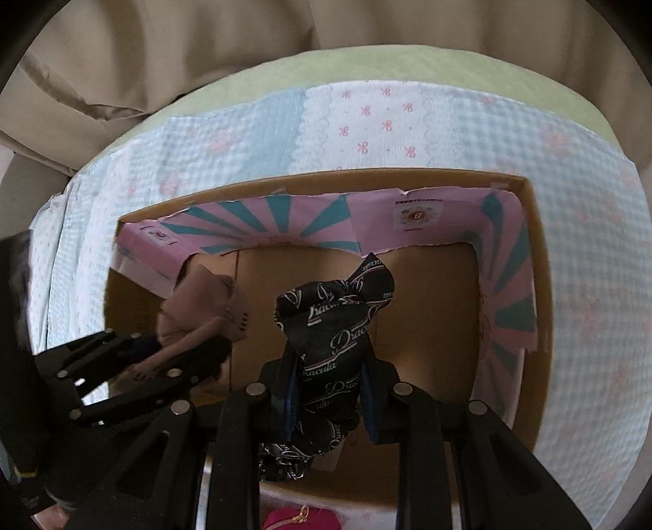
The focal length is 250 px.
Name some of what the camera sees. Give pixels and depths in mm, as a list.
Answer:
- bunched black cloth (334, 338): 95 mm
- open cardboard box (530, 367): 83 mm

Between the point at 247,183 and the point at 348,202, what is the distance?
0.192ft

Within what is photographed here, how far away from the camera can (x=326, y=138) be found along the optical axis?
238 mm

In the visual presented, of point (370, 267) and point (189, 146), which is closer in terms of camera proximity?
point (370, 267)

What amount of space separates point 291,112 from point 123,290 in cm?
27.4

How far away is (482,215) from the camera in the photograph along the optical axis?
5.01 inches

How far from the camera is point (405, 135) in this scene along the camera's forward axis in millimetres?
216

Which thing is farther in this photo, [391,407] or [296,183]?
[296,183]

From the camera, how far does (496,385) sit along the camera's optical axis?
11.4cm

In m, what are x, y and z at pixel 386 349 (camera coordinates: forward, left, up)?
(0.180, -0.045, -0.055)

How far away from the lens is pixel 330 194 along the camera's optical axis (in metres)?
0.124

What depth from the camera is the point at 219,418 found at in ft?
0.218

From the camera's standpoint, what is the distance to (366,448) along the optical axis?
17.0 cm

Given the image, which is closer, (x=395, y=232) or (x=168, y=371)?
(x=168, y=371)

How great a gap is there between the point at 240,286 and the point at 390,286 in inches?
6.31

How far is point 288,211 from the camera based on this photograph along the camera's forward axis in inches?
5.87

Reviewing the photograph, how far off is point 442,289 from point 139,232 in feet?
0.863

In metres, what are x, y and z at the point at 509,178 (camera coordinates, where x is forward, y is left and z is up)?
(0.092, -0.090, 0.048)
